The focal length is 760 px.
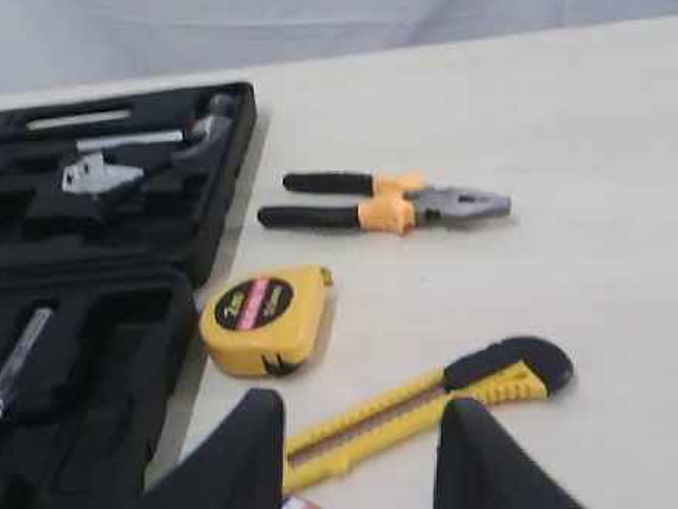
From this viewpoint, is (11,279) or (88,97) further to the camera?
(88,97)

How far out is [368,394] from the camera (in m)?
0.34

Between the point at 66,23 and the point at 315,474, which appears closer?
the point at 315,474

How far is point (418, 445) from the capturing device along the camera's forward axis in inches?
12.49

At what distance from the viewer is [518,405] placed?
327 millimetres

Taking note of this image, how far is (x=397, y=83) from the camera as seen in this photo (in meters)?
0.60

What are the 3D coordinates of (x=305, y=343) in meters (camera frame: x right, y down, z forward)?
(-0.016, 0.042, 0.357)

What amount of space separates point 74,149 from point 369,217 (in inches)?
9.19

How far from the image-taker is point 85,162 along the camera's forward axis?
51.4cm

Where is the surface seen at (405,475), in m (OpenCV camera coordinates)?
(0.027, 0.090, 0.307)

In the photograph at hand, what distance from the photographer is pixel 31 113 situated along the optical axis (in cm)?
60.7

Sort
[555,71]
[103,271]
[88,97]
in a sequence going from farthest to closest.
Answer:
[88,97] > [555,71] > [103,271]

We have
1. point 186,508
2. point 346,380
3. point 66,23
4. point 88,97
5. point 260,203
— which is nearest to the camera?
point 186,508

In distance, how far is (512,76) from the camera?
57.5cm

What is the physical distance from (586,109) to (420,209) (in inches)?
6.53

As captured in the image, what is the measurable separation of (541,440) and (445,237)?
14.7 cm

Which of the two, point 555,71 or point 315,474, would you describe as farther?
point 555,71

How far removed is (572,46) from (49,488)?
489 mm

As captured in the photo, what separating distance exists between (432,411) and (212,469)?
248 millimetres

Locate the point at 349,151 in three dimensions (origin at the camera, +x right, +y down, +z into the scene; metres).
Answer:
(0.007, -0.071, 0.523)

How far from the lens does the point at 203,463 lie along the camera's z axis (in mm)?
90

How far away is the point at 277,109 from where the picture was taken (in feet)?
1.94

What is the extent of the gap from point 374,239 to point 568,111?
18.3 centimetres
